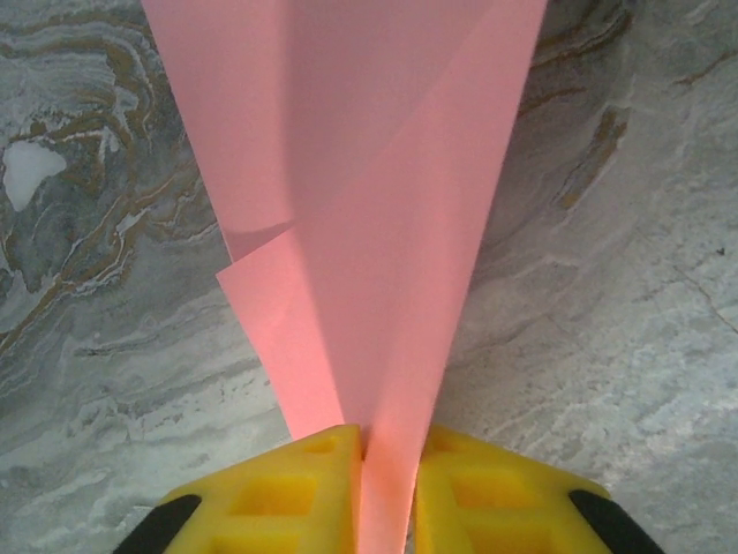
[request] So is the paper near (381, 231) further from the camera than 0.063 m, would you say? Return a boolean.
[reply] True
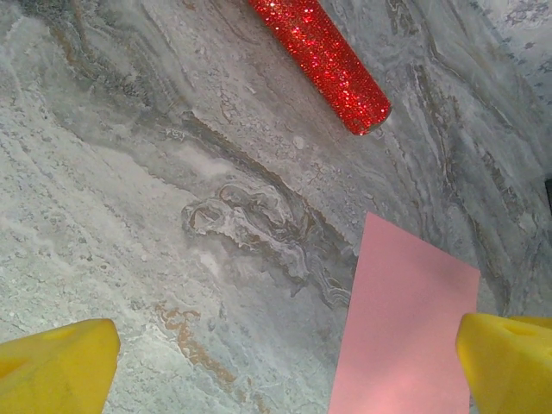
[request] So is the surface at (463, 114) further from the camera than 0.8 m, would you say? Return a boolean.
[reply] False
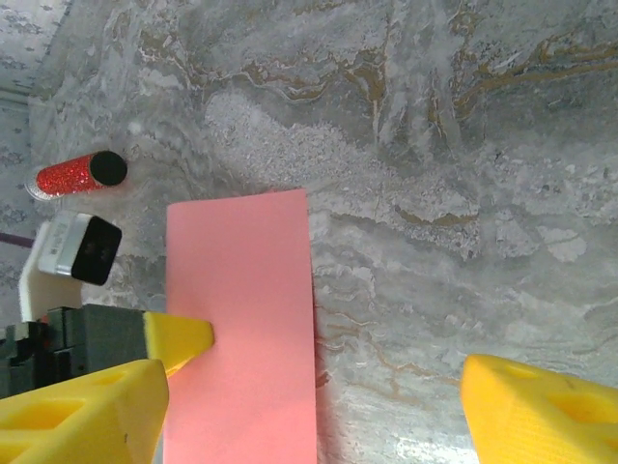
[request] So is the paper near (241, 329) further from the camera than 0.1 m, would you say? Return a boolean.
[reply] True
